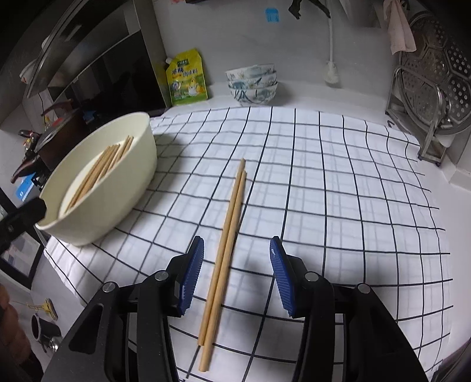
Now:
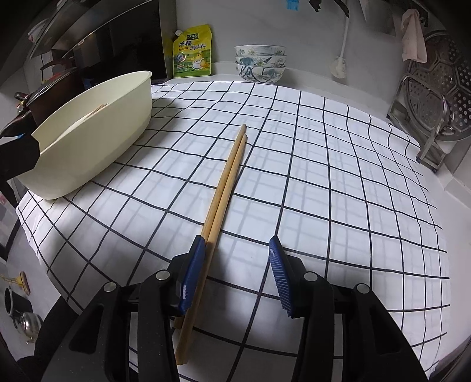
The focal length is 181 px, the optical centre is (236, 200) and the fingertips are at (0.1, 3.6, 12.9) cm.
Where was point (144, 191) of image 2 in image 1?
[163, 237]
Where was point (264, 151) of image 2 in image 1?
[264, 186]
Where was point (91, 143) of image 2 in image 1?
[109, 199]
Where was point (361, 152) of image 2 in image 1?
[358, 167]
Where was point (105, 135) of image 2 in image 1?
[120, 189]
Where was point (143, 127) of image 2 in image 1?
[152, 170]
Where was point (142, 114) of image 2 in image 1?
[149, 159]
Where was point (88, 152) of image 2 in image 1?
[108, 207]
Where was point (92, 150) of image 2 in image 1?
[111, 204]
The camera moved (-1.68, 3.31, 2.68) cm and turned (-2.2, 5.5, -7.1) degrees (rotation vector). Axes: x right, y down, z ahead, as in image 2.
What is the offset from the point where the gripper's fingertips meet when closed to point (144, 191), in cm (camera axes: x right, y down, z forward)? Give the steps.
Same point in image 1: (163, 237)
Lens distortion: too large to triangulate
Estimated depth ≈ 16.6 cm
Right of the camera ≈ -9.3 cm
Down from the camera ≈ -0.9 cm
Offset = (right, down, depth) - fingertips = (-9.3, -0.9, 16.6) - (0.1, 3.6, 12.9) = (-9.4, -4.5, 3.7) cm
Between the fingers? no
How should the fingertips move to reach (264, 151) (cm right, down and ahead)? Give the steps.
Same point in image 1: (264, 186)
Lens distortion: small
With the camera's turn undone = (264, 186) rotated by (2.2, -5.5, 7.1) degrees = (248, 182)
Parallax in y = 182 - 151 = 31 px
Pixels from centre = 182 - 200 = -18 px
Depth = (focal length · move down - pixels from centre · move ahead) / parallax = (181 · 3.31 - (-18) · 2.68) / 31 = (599.11 - (-48.24)) / 31 = 647.35 / 31 = 20.9 cm
Right of the camera ≈ 3.3 cm
Down from the camera ≈ -5.8 cm
Offset = (right, down, depth) - fingertips = (3.3, -5.8, 20.9) - (0.1, 3.6, 12.9) = (3.2, -9.4, 8.0) cm
Between the fingers? no
